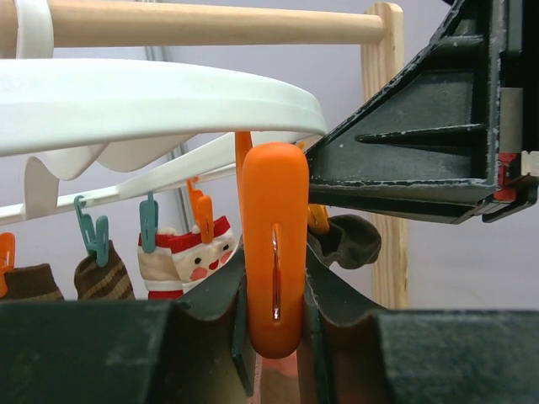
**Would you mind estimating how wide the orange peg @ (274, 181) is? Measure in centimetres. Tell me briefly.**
Looks like 1.5 cm.

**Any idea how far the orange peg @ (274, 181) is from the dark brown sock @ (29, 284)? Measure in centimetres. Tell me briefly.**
Looks like 33.4 cm.

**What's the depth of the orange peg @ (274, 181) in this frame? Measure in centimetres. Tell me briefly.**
Estimated at 7.6 cm.

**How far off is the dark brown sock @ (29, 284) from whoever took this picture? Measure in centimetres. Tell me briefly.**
30.5 cm, roughly.

